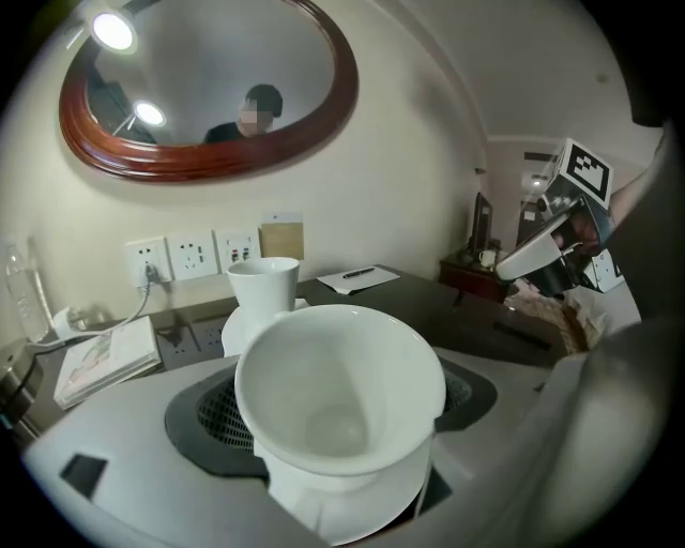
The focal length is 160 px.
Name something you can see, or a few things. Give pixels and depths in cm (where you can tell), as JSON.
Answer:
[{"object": "empty cup", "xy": [340, 391], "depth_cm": 9.9}, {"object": "oval mirror", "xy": [209, 92]}]

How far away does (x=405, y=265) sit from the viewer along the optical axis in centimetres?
71.0

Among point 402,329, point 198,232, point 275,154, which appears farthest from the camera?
point 275,154

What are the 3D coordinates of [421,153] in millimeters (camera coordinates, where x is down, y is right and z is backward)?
(-551, 387, -612)

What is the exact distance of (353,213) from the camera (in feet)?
1.526

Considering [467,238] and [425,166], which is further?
[467,238]

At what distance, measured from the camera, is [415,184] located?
63.0 cm

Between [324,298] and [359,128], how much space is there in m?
0.506

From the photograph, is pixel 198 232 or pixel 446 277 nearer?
pixel 198 232

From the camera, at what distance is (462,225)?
1209 millimetres

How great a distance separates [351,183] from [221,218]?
0.351 metres

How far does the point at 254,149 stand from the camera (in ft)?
0.825

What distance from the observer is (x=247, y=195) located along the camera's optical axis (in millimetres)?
290

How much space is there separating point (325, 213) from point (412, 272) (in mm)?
569

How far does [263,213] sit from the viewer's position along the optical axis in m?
0.320

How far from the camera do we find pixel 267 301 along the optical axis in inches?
6.29

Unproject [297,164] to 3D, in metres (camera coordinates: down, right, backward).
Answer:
(-0.250, -0.099, -0.333)

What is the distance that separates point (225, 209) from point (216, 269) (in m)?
0.122
